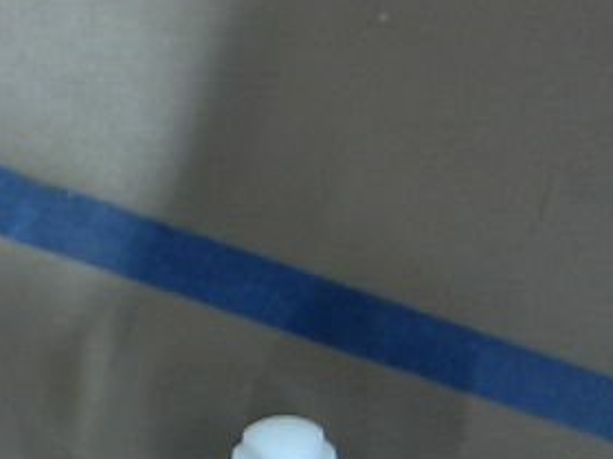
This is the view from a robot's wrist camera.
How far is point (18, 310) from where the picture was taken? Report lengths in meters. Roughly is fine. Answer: approx. 0.16 meters
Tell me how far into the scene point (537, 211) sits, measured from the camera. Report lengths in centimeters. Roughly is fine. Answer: approx. 16 centimeters
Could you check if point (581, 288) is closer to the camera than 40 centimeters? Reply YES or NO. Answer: YES
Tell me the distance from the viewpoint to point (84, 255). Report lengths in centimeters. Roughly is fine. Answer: approx. 16 centimeters
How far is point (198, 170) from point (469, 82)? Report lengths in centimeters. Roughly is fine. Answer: approx. 4 centimeters
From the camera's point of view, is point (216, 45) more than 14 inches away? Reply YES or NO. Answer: NO
